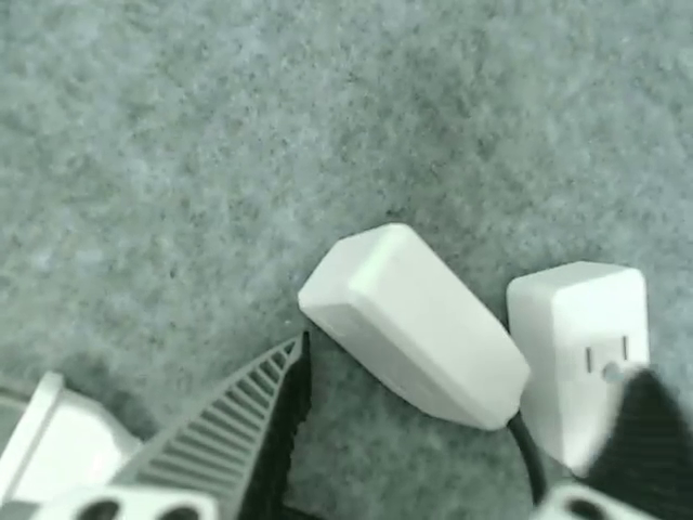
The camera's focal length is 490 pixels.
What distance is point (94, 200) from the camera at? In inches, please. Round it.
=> 5
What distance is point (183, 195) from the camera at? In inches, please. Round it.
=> 5
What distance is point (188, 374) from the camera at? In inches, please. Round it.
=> 5
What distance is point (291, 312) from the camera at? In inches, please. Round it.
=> 5
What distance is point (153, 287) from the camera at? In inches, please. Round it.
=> 5
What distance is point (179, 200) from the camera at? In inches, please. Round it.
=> 5
